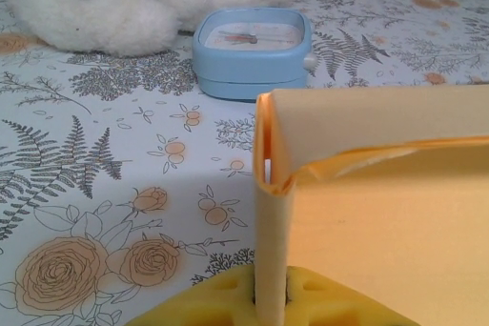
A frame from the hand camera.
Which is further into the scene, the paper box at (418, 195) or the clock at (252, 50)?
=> The clock is further away.
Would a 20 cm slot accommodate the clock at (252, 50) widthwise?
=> yes
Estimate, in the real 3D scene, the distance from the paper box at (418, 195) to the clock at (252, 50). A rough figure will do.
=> About 18 cm apart.
